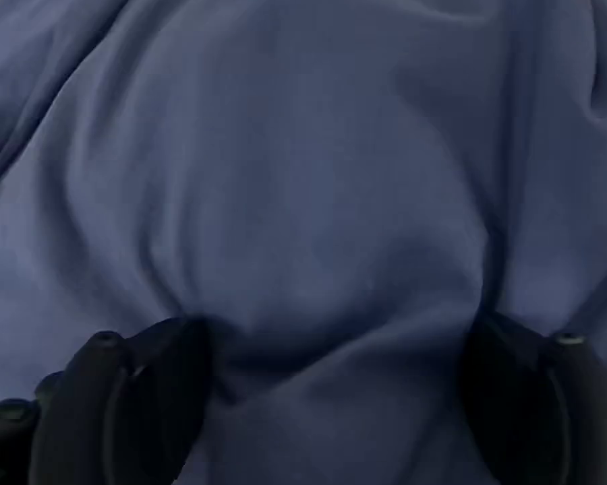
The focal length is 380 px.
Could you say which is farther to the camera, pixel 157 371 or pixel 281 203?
pixel 281 203

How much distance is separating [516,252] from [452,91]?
0.179 feet

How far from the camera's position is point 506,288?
103 millimetres

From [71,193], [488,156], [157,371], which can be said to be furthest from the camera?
[71,193]

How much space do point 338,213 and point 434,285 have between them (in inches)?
1.34

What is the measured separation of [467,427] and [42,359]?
0.488 feet

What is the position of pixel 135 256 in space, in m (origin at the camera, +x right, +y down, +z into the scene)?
(-0.057, 0.006, 0.123)

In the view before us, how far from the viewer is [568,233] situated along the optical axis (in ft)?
0.325

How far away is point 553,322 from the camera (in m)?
0.099

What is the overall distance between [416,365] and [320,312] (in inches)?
1.23

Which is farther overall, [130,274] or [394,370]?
[130,274]

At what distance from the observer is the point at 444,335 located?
3.98 inches

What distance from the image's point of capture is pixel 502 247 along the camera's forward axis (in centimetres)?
10.6

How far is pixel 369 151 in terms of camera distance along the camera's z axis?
0.109 meters

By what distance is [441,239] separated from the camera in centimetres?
10.1

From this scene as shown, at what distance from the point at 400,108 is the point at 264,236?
57 millimetres

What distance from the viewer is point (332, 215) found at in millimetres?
110

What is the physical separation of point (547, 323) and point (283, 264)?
0.266ft

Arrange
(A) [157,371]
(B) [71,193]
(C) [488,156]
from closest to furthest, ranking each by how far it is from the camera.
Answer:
(A) [157,371] → (C) [488,156] → (B) [71,193]

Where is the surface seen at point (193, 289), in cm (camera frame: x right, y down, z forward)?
(-3.4, 1.5, 11.8)

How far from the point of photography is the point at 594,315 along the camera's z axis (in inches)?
3.80

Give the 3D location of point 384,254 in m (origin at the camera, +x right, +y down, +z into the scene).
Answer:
(0.022, 0.004, 0.104)
